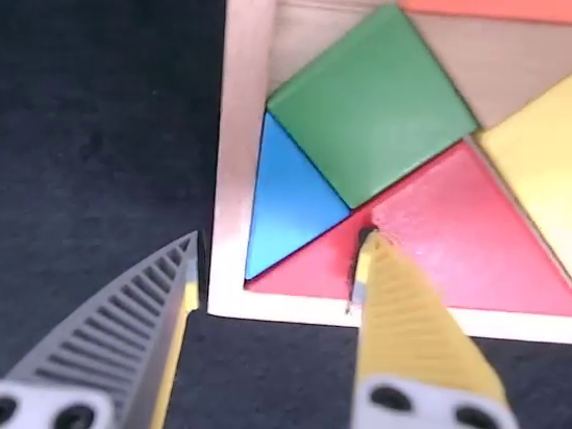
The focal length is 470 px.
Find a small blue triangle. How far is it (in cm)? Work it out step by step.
Pixel: (292, 200)
Edges: (255, 195), (348, 207)
Size in pixels = √((348 - 255)² + (207 - 195)²) = 94 px
Real size ≈ 2.3 cm
Depth = focal length × real size / size in pixels = 470 × 2.3 / 94 = 11.5 cm
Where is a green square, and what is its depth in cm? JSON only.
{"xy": [372, 106], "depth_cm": 10.7}
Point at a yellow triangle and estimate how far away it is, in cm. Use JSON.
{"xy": [537, 168], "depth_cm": 11.1}
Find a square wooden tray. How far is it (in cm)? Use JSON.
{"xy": [246, 137], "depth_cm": 11.1}
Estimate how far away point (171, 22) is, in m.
0.108
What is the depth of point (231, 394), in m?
0.152
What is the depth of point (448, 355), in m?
0.085
